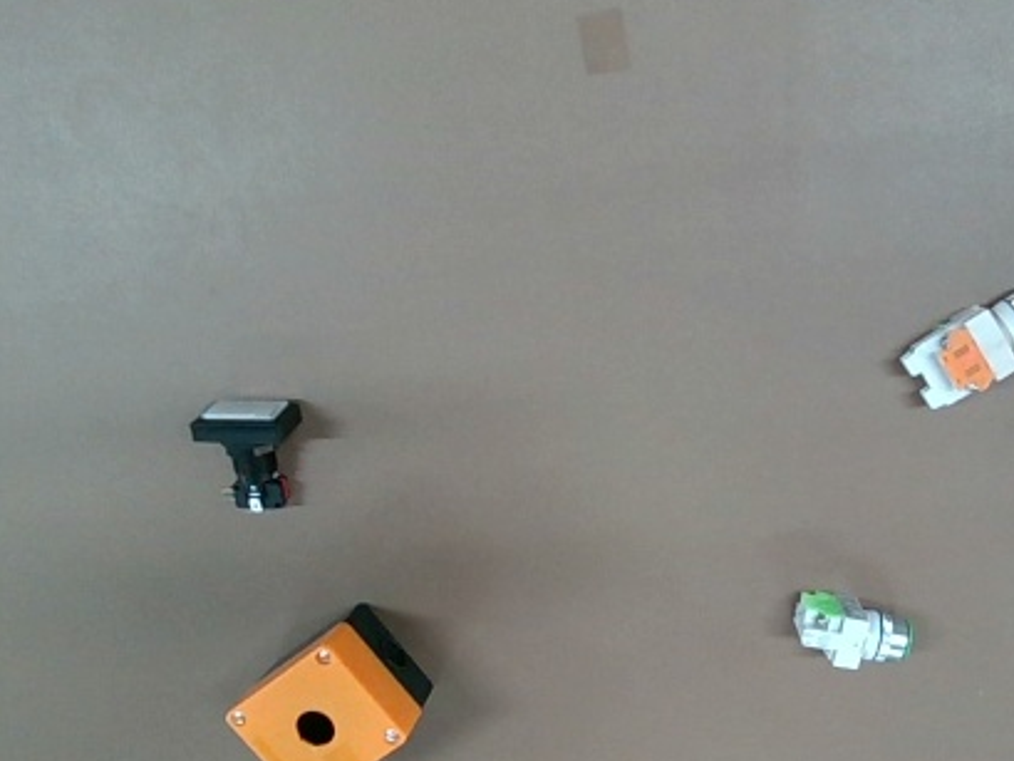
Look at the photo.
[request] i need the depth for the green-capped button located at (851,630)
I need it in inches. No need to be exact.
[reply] About 21 inches.
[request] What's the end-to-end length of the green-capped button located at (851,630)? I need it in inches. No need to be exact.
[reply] About 3 inches.
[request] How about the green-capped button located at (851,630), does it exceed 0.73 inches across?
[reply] Yes.
